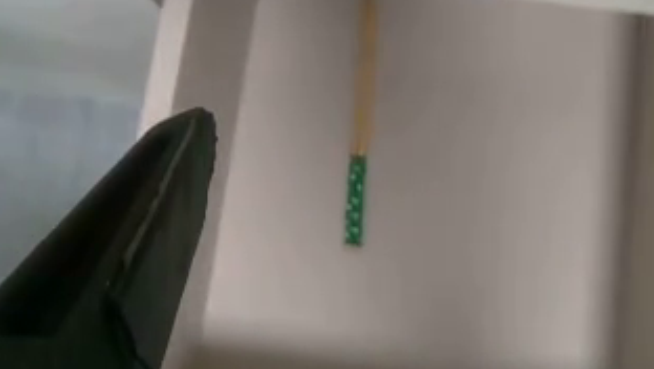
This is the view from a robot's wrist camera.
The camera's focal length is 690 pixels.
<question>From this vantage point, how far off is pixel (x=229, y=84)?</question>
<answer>About 0.496 m</answer>
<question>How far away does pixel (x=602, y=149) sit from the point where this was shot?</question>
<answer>About 0.497 m</answer>
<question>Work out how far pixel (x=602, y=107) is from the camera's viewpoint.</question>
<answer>About 0.500 m</answer>
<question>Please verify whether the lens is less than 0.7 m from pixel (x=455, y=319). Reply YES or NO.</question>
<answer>YES</answer>
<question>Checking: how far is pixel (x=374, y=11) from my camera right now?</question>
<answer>About 0.530 m</answer>
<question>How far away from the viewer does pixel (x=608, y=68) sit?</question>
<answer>About 0.502 m</answer>
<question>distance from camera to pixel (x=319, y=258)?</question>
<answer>About 0.527 m</answer>
